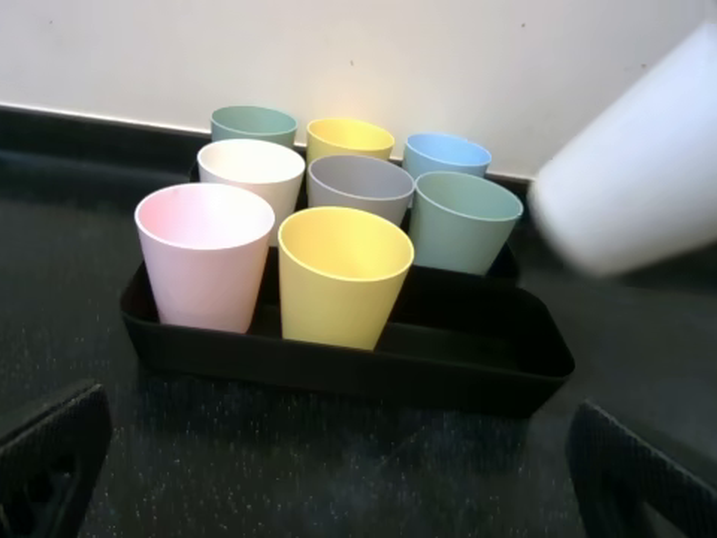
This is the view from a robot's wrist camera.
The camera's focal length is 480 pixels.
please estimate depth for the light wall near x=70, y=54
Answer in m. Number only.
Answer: 0.458
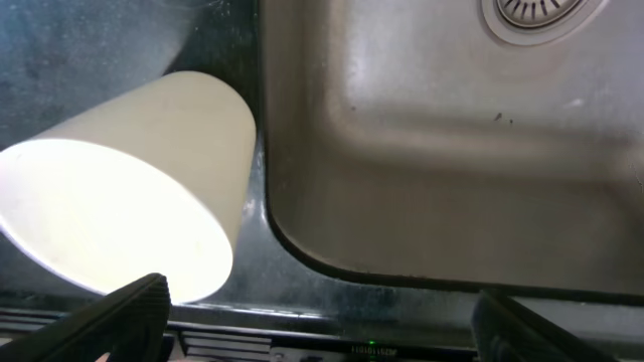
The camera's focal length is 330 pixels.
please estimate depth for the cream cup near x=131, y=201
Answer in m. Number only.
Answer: 0.103
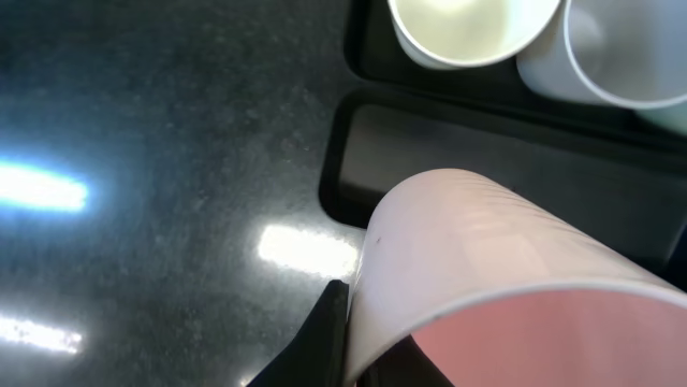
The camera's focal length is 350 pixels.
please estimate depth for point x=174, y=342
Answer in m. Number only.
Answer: 0.295
